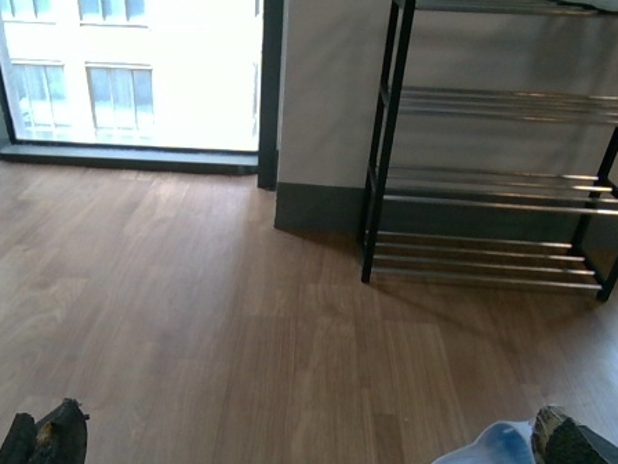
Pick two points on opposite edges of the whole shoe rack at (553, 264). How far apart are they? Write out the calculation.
Physical span ≈ 49.0 cm
Opposite edges: (510, 284), (551, 1)
Span in the image = √((551 - 510)² + (284 - 1)²) = 286 px
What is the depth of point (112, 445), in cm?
73.1
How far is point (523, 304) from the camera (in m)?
1.01
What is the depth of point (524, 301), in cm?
101.9
